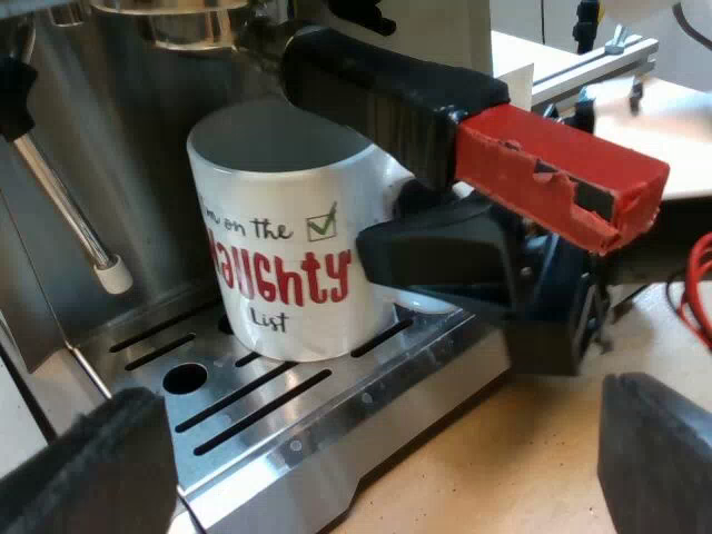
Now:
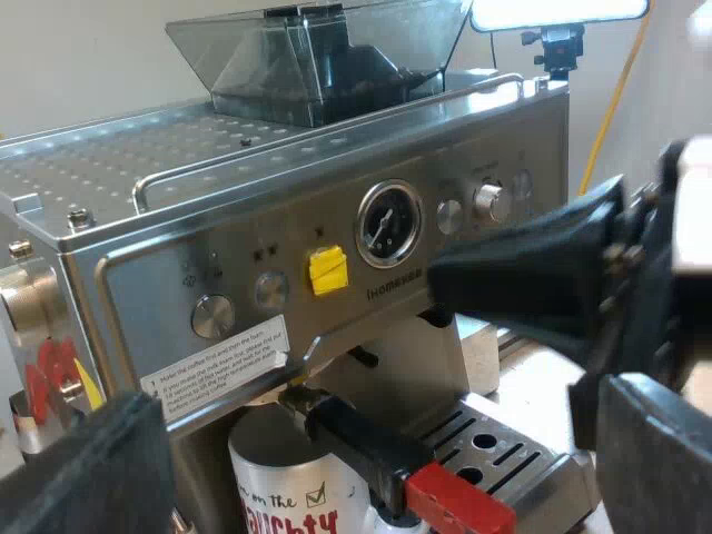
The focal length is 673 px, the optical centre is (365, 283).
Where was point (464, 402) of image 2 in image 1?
hidden
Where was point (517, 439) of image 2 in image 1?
hidden
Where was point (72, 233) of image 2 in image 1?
out of view
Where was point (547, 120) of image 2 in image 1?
out of view
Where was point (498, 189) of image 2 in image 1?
out of view
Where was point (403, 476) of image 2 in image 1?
[455, 115]
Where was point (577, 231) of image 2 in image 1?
out of view
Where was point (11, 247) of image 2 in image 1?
out of view
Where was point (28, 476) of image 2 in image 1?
on the gripper
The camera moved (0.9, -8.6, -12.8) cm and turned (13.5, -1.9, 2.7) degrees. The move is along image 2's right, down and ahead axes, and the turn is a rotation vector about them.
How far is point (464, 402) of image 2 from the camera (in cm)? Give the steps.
Match in image 1: hidden, so can't triangulate
Estimated depth ≈ 58.1 cm
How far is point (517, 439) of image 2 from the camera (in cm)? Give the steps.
Match in image 1: hidden, so can't triangulate
Estimated depth ≈ 52.7 cm
